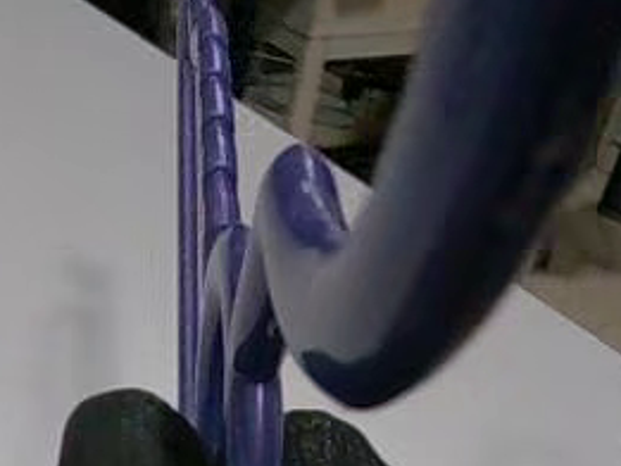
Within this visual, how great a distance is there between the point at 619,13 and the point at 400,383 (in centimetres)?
2.2

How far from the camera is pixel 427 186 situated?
5.3 centimetres

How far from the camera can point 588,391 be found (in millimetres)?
380

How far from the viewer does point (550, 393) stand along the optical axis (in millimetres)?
373

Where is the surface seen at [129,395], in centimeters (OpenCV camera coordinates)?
(-1.5, 1.4, 7.9)

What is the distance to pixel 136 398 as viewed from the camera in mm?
78

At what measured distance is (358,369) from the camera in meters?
0.058

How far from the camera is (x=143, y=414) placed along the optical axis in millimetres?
76

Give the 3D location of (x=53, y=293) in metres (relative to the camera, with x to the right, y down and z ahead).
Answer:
(-0.098, 0.023, 0.354)

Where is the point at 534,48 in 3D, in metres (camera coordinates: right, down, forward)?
(0.011, -0.009, 0.051)

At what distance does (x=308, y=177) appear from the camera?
0.222 ft

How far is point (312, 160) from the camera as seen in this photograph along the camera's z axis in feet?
0.228

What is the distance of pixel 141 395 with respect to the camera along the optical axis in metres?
0.079

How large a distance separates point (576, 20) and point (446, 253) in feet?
0.042
